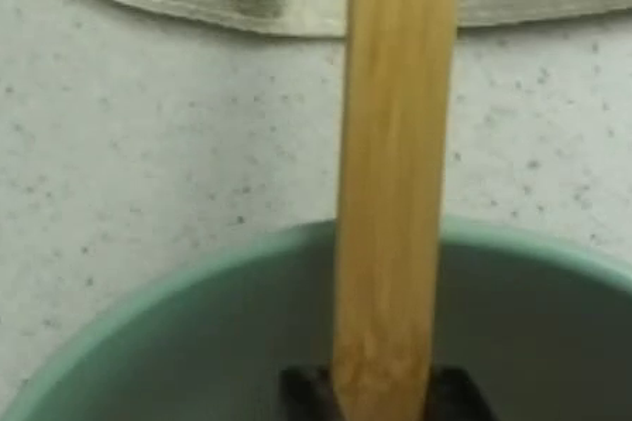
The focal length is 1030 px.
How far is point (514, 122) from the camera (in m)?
0.254
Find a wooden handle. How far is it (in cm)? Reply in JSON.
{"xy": [378, 290], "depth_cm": 15.9}
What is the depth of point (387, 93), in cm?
15.4
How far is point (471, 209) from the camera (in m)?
0.254
